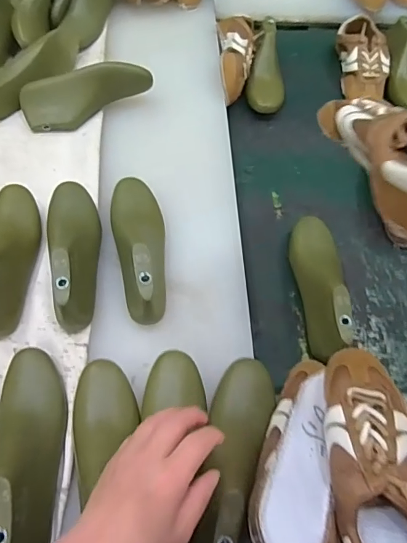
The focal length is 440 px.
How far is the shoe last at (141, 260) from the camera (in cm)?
62.8
